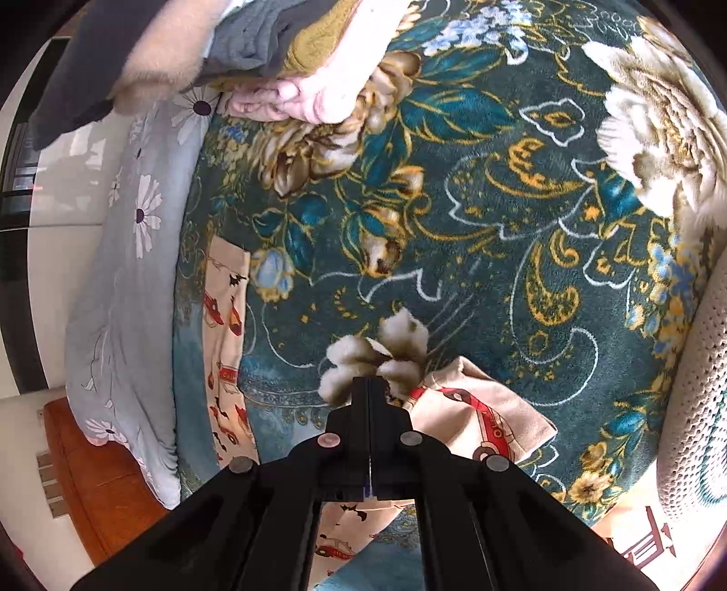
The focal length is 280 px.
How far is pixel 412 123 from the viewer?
0.671 ft

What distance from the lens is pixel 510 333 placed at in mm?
191

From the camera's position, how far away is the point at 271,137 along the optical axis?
0.973ft

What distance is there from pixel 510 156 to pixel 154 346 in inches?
27.64

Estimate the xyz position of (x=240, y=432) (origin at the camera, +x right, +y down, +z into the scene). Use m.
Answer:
(-0.207, 0.202, 0.408)

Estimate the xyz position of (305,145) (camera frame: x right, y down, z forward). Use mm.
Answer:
(-65, -186, 268)

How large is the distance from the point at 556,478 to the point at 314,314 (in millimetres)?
292

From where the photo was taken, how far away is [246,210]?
0.330 meters

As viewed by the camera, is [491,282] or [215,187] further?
[215,187]

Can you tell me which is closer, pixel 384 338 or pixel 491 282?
pixel 491 282

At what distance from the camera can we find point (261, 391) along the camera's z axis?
0.356 m

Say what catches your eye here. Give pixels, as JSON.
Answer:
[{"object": "trousers", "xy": [476, 408]}]

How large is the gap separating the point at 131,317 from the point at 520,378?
79.7cm

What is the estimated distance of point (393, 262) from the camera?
9.22 inches

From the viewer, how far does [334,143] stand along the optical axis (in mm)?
248

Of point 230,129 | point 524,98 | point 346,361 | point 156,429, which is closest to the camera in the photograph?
point 524,98

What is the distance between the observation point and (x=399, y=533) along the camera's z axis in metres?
0.266

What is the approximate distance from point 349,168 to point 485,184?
0.130 meters
